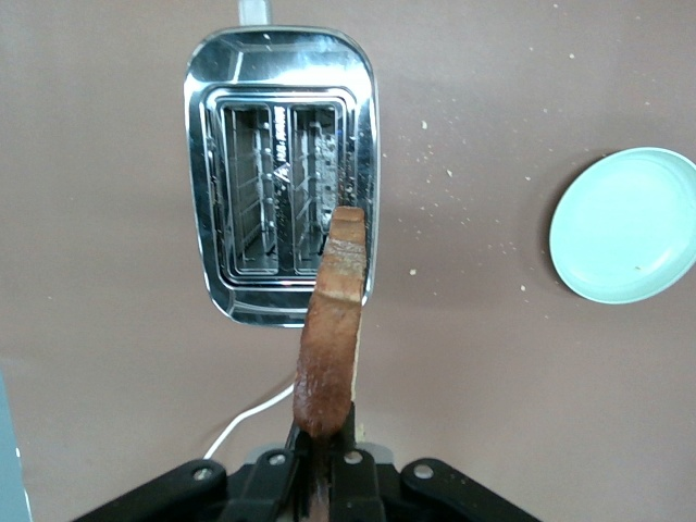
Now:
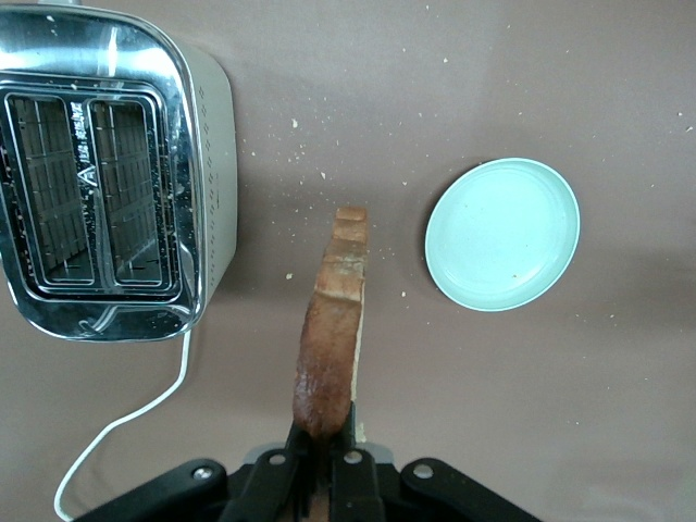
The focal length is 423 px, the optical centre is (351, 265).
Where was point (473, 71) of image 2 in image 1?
[600, 64]
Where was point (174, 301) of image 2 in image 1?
hidden
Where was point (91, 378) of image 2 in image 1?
[225, 372]
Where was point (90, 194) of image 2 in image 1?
[283, 189]
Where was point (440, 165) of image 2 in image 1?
[564, 159]
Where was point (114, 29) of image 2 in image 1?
[319, 41]
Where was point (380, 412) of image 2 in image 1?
[494, 408]
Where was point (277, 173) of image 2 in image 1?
[406, 173]
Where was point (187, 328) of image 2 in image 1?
hidden
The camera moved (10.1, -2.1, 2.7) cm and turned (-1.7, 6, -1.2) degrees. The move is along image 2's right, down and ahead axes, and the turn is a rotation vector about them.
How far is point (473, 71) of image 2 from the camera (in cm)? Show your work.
Same point in image 1: (600, 64)
Lens distortion: small
With the camera's turn undone = (600, 64) rotated by (1.7, -6, 1.2) degrees = (551, 64)
Parallax in x = 551 - 473 = 78 px
Pixels from centre = 551 - 351 = 200 px
Depth = (focal length × move right - pixels from centre × move ahead) / parallax = (423 × 10.1 - 200 × 2.7) / 78 = (4272.3 - 540) / 78 = 3732.3 / 78 = 47.9 cm
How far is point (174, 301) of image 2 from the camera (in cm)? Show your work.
Same point in image 1: hidden, so can't triangulate
Estimated depth ≈ 34.2 cm
